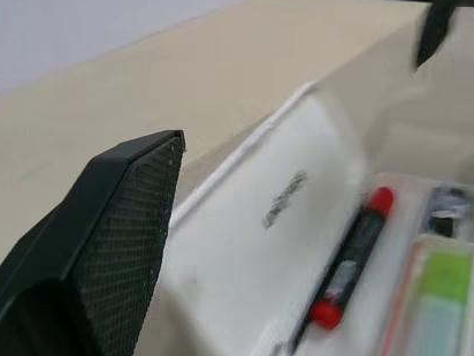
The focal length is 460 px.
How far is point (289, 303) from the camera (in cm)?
23.4
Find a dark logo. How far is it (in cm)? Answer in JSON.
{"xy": [282, 201], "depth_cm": 24.8}
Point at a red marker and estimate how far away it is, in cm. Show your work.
Pixel: (354, 255)
Endpoints: (340, 250), (366, 263)
Span in pixels = sqrt((366 - 340)^2 + (263 - 250)^2) = 29 px
True span ≈ 1.7 cm
Depth = focal length * true span / span in pixels = 460 * 1.7 / 29 = 27.0 cm
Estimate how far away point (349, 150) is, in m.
0.31
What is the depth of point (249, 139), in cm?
23.8
